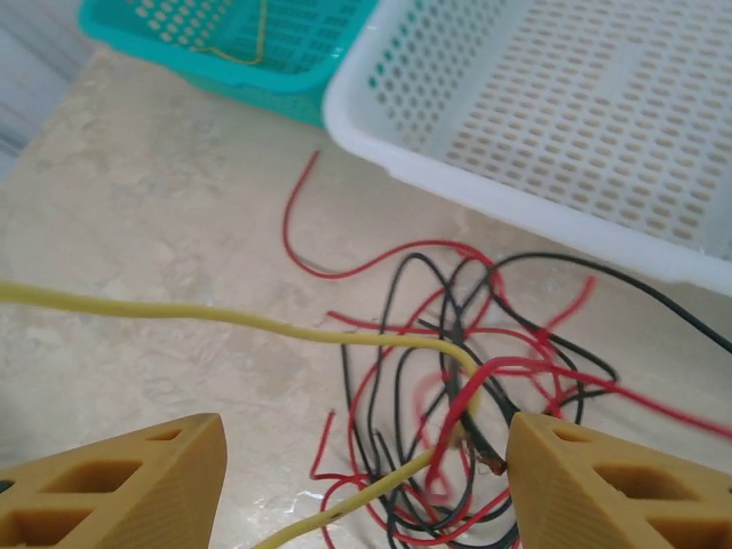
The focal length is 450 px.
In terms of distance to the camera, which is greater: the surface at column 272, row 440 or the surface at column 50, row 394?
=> the surface at column 50, row 394
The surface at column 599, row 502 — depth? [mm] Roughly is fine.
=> 61 mm
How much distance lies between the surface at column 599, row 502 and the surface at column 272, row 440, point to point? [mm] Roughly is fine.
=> 288 mm
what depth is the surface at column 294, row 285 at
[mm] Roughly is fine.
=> 351 mm
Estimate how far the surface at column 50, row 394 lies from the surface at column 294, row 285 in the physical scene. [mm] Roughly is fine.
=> 239 mm
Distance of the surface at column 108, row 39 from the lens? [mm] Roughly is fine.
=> 347 mm
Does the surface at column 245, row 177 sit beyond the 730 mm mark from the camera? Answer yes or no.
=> no
